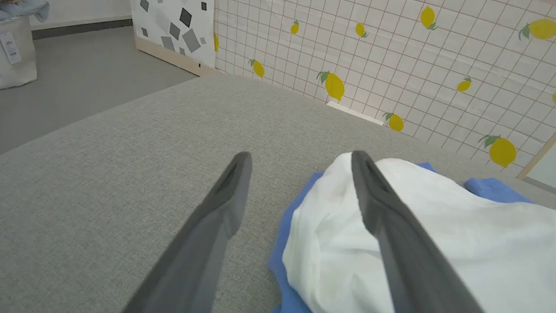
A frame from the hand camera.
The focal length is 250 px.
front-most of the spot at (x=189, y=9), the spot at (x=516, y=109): the spot at (x=516, y=109)
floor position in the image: (x=91, y=73)
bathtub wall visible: N
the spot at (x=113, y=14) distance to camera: 159.7 centimeters
